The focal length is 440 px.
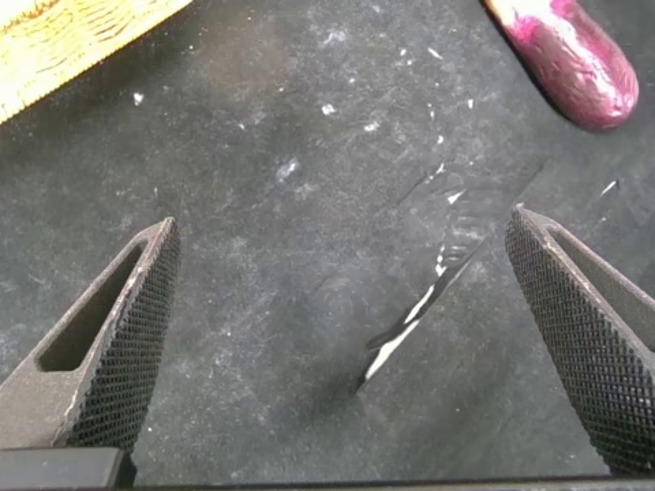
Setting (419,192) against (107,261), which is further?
(419,192)

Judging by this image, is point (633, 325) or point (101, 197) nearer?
point (633, 325)

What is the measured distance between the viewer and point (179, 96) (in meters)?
0.239

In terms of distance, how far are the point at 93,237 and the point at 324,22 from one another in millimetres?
185

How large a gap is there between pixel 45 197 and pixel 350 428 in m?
0.205

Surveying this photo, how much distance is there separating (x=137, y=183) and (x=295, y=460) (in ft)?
0.566

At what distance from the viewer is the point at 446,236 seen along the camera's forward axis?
28.2cm

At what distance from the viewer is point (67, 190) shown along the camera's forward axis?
21.8 cm

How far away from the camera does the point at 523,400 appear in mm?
291

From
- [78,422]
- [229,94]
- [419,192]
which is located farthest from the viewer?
[419,192]

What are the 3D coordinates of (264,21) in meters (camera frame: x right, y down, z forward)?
(-0.038, -0.133, 0.258)

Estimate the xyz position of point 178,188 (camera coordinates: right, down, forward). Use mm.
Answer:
(-81, -31, 235)

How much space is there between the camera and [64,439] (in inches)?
2.51

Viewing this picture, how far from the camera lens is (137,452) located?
0.218 meters

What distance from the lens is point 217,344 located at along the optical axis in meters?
0.234

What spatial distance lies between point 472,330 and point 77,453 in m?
0.258

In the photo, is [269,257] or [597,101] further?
[597,101]

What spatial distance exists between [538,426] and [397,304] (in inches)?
5.05

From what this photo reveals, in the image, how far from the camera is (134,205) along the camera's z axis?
228mm

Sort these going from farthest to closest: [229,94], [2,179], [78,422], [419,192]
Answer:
[419,192] > [229,94] > [2,179] > [78,422]

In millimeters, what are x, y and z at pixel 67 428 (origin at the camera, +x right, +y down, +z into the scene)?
(-39, 28, 64)

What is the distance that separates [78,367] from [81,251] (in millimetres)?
167

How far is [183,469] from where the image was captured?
8.80 inches
